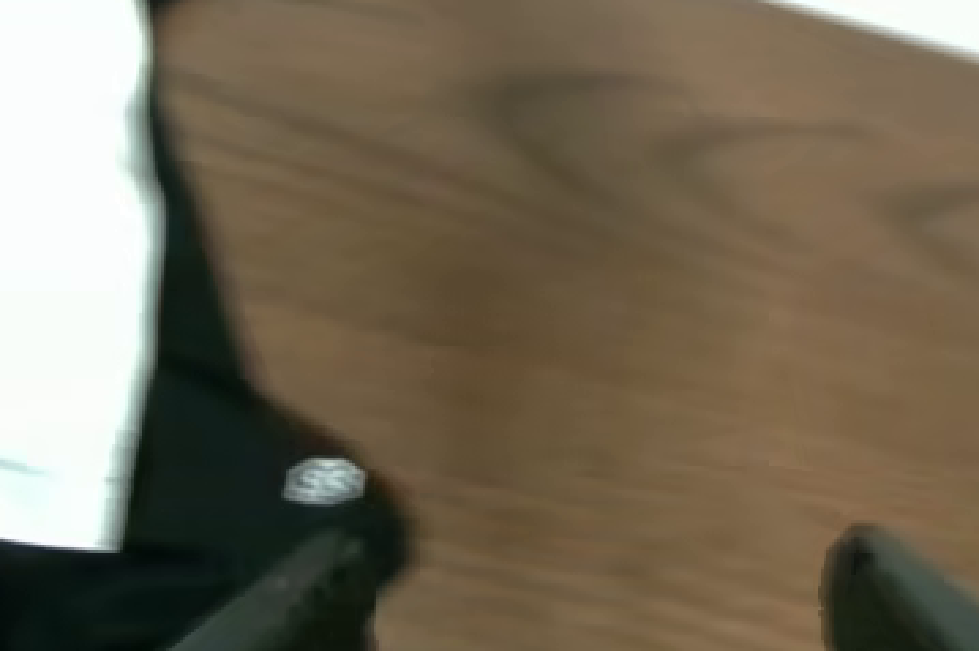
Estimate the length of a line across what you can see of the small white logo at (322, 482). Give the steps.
Actual size ≈ 2.5 cm
Edge pixels: (287, 482), (364, 482)
Apparent size = 364 - 287 = 77 px
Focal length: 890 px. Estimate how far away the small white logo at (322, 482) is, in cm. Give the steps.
Distance = focal length × actual size / apparent size = 890 × 2.5 / 77 = 28.9 cm
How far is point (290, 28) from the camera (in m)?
0.379
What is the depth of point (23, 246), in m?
0.288
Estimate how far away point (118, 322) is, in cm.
29.3
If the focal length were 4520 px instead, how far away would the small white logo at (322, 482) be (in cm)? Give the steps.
Distance = focal length × actual size / apparent size = 4520 × 2.5 / 77 = 146.8 cm
